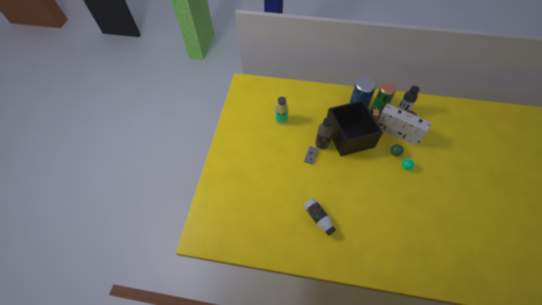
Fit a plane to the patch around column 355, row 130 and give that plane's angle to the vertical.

90°.

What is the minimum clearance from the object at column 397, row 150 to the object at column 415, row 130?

5 centimeters.

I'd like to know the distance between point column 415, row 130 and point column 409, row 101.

13 centimeters.

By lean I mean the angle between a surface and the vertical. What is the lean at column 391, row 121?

1°.

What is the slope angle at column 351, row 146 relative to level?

90°.

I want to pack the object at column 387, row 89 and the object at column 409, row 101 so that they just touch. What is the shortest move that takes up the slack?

5 centimeters.

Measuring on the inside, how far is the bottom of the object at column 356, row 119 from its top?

9 centimeters.

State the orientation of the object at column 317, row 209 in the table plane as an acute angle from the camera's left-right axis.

57°.

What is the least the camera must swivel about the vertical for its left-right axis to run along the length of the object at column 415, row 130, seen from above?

33°.

